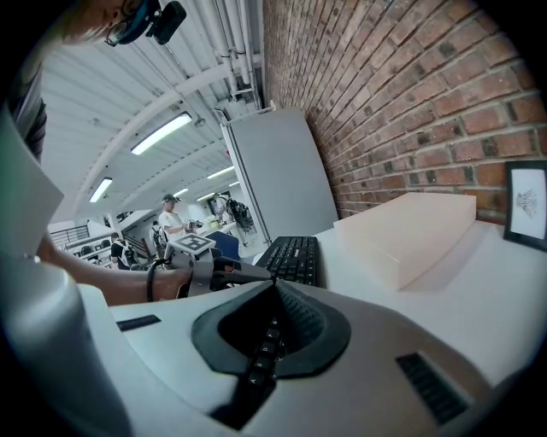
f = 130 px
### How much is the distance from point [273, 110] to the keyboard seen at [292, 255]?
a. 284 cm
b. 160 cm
b

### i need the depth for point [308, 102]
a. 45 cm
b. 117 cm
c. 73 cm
c

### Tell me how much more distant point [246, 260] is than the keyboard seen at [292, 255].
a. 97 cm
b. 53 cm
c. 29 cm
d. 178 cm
a

